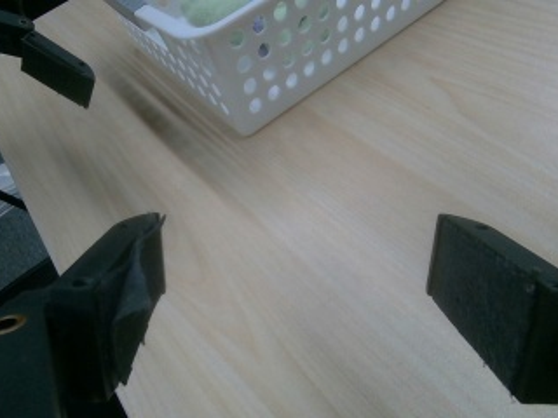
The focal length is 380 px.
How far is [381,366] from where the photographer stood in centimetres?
16.1

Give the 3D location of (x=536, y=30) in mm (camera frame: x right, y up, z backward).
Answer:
(171, 119, -259)

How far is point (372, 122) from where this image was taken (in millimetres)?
240

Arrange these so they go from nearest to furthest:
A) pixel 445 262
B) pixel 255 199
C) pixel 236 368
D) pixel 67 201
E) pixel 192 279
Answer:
pixel 445 262 → pixel 236 368 → pixel 192 279 → pixel 255 199 → pixel 67 201

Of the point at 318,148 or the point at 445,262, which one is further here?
the point at 318,148

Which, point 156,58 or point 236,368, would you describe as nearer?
point 236,368

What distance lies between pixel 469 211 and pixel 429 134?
0.056 meters

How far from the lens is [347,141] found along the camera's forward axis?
0.235 metres

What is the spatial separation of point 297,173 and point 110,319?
17.2 centimetres

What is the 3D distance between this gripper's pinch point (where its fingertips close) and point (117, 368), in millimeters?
60

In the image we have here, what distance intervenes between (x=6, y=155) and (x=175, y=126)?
15.1cm

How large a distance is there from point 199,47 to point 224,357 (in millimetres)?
158

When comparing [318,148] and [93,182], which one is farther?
[93,182]

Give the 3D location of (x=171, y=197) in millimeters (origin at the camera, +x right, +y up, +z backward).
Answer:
(-68, 7, -238)

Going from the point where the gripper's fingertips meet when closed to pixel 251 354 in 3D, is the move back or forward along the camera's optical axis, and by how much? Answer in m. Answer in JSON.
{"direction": "forward", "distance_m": 0.061}

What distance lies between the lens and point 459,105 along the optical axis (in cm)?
23.5

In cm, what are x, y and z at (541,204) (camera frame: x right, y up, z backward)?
(12.7, 0.2, -18.8)

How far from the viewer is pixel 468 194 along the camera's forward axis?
0.199m

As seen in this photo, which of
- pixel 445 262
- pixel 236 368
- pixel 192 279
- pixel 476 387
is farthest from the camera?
pixel 192 279

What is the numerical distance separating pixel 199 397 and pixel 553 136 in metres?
0.224

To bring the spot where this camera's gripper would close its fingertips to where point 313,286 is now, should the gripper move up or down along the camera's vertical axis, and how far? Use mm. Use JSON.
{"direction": "down", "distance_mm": 32}

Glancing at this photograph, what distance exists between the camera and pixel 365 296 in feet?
0.588

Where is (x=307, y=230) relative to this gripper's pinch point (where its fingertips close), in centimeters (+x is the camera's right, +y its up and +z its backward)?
(1.2, -0.5, -9.3)

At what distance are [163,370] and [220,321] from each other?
35 mm

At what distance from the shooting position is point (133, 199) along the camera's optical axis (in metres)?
0.244

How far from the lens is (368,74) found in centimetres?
26.6

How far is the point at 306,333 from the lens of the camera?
17.4 centimetres
